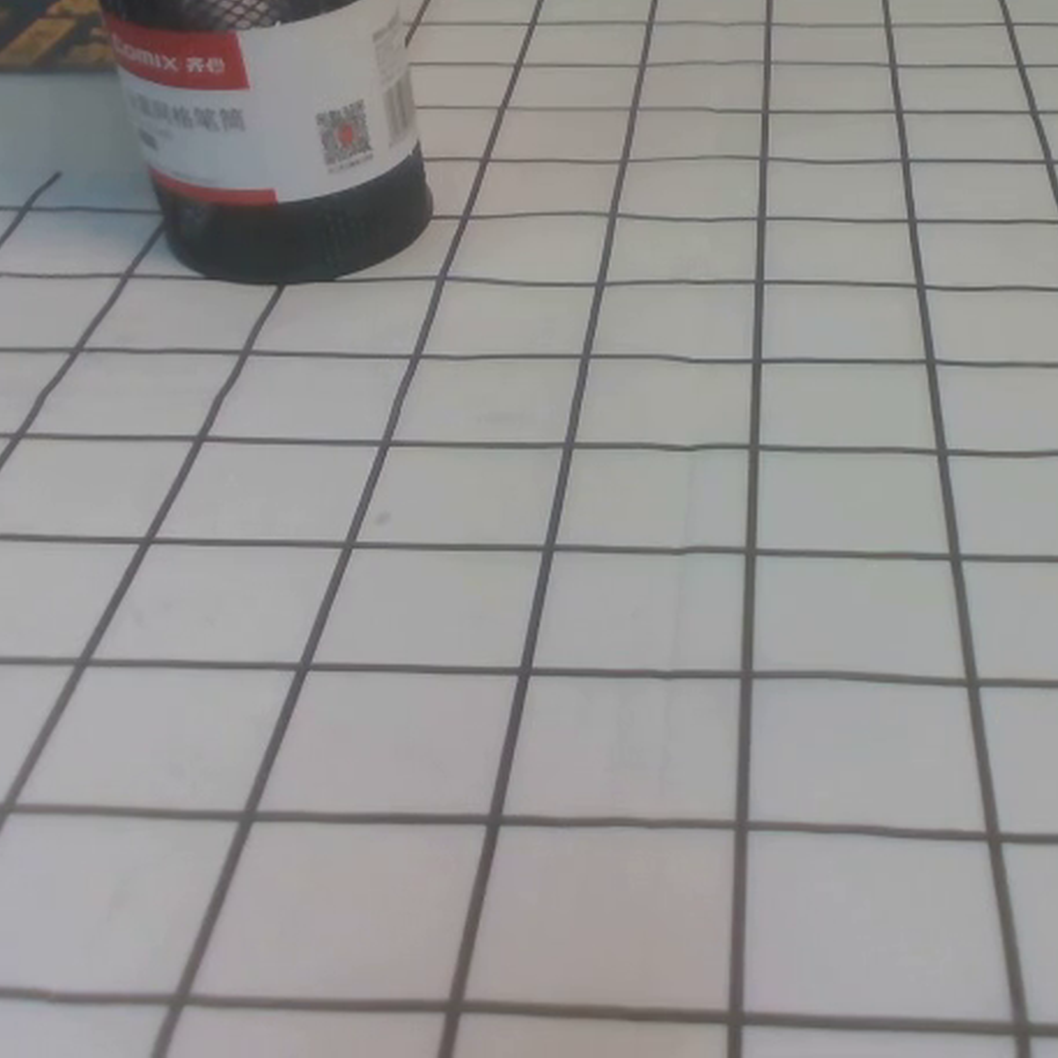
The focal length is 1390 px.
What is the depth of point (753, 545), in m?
0.327
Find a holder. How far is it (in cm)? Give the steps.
Position in the image: (272, 109)
Edge pixels: (131, 127), (410, 80)
Apparent span = sqrt((410 - 131)**2 + (127 - 80)**2) = 283 px
Real span ~ 7.9 cm
Depth = focal length * real span / apparent span = 1390 * 7.9 / 283 = 38.8 cm
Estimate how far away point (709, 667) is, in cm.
29.8
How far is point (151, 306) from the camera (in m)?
0.411
